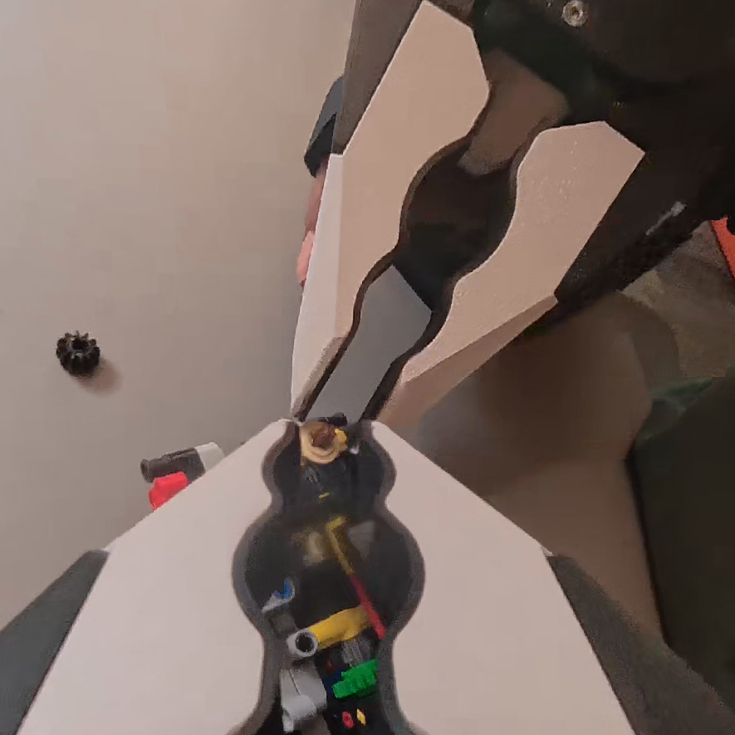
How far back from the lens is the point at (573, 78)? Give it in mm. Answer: 188 millimeters
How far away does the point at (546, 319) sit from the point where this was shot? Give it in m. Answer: 0.338 meters
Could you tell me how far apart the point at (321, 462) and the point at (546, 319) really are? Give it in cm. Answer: 19.7 centimeters
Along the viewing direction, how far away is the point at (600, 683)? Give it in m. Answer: 0.072 meters
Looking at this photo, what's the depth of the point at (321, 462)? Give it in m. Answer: 0.172 meters
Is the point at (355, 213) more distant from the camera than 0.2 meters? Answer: no
